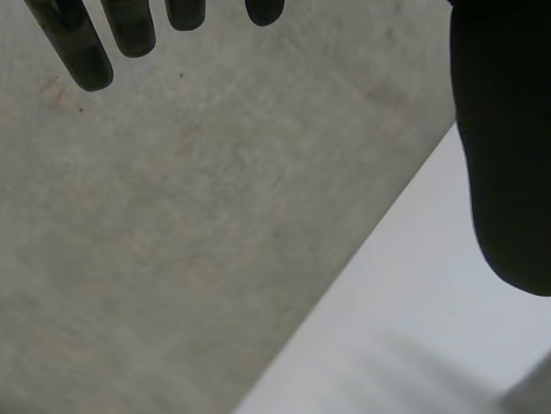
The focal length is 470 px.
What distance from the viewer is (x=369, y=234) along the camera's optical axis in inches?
24.57

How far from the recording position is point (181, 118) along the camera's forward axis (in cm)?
56.3

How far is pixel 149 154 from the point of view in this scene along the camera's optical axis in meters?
0.56

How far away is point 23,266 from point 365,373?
392 millimetres

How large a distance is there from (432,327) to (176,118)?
36.8 cm

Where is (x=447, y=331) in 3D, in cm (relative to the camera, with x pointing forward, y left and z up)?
(37.9, -14.1, -10.2)

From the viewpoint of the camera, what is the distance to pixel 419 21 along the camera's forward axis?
637mm

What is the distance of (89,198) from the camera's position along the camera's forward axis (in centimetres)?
54.0

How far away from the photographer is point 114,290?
55.0 centimetres

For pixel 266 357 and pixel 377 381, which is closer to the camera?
pixel 377 381

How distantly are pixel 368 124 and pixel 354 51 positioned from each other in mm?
99

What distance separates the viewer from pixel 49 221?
531 millimetres

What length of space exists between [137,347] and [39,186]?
220mm

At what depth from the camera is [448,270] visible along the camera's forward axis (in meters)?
0.43

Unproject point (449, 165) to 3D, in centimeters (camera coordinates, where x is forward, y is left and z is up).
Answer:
(57.1, -21.6, 5.2)

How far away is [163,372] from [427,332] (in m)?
0.33

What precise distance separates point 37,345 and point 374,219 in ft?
1.45

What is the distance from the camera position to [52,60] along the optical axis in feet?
1.73

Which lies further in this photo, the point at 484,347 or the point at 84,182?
the point at 84,182

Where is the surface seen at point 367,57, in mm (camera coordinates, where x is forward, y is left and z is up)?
(619, -123, 201)
